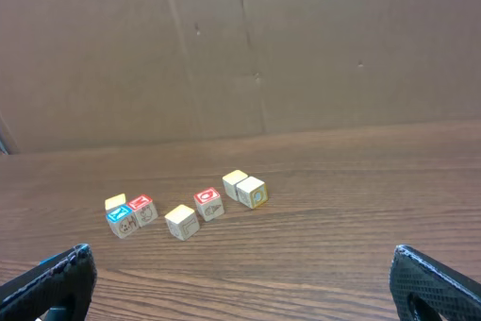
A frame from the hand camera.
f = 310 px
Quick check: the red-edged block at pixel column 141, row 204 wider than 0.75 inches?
yes

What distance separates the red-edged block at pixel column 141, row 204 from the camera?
44.2 centimeters

